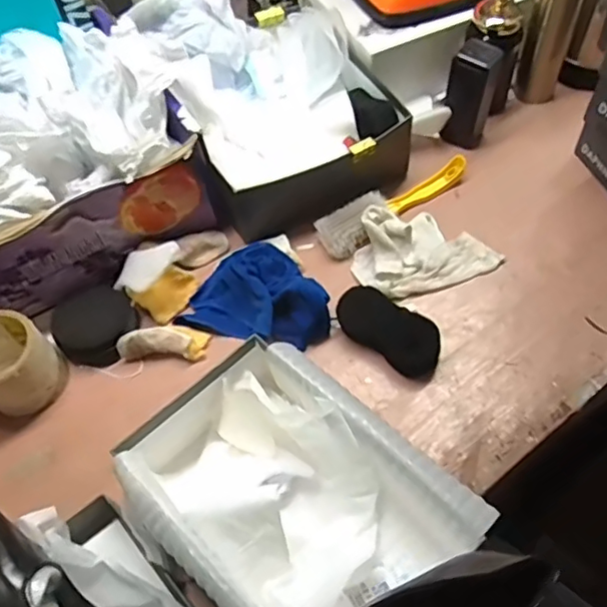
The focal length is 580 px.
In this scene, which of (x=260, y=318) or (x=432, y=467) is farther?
(x=260, y=318)

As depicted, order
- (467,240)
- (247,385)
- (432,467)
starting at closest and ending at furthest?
1. (432,467)
2. (247,385)
3. (467,240)

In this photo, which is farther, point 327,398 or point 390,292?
point 390,292

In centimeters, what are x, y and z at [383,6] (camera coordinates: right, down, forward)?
(11.3, -39.6, 82.1)

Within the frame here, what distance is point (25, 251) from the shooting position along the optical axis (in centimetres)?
66.2

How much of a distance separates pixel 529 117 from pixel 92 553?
801 mm

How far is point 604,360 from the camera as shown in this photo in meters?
0.637

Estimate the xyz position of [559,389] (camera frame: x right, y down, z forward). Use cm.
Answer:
(29.0, 9.8, 62.2)

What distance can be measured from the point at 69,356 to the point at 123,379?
68mm

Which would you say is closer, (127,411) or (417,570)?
(417,570)

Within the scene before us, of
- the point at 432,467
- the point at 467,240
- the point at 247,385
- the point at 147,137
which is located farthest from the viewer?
the point at 467,240

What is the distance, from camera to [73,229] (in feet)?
2.214

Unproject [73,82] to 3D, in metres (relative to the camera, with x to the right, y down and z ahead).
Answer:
(-0.283, -0.271, 0.790)

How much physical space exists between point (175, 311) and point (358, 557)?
37.4 cm

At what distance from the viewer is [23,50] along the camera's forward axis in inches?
29.96

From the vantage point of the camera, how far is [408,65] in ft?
2.900

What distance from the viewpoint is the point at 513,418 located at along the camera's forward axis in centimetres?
60.0

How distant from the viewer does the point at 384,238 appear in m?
0.723

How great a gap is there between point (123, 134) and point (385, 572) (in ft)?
1.707

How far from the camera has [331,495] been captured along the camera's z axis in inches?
21.88

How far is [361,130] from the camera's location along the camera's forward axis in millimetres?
819

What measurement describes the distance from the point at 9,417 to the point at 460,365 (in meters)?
0.511

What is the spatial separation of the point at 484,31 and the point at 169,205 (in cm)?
48.0
